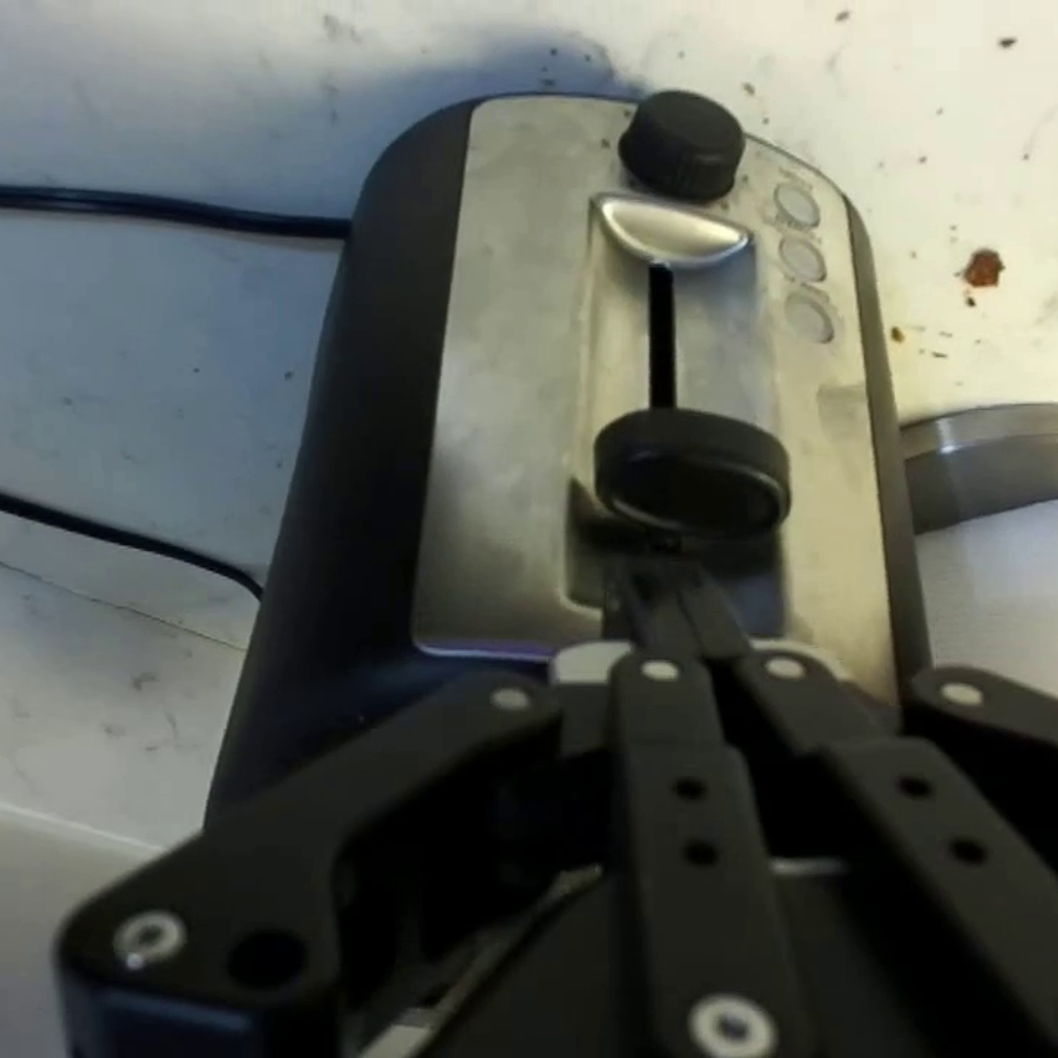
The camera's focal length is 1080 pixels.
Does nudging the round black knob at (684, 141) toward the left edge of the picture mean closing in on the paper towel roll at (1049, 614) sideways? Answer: No
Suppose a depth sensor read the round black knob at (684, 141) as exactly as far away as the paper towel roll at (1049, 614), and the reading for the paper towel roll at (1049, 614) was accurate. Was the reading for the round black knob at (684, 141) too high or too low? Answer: Too high
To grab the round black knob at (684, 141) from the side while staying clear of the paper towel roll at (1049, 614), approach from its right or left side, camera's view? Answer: Left
